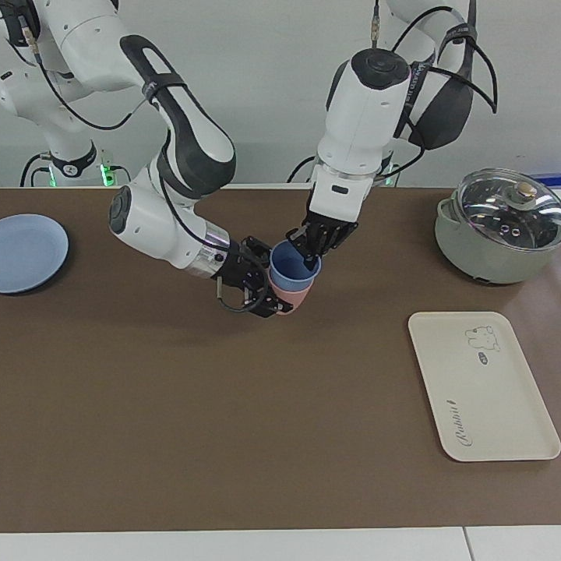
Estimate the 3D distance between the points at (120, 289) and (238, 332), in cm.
27.9
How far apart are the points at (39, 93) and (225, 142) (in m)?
0.62
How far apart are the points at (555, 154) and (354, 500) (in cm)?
192.8
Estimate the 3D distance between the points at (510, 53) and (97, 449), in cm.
181.6
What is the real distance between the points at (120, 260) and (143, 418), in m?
0.38
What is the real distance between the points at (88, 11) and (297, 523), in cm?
86.2
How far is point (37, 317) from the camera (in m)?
1.01
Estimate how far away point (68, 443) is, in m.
0.86
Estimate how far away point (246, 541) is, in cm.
77.3
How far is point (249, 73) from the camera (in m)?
1.68
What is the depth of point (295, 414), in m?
0.90
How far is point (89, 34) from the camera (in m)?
0.70
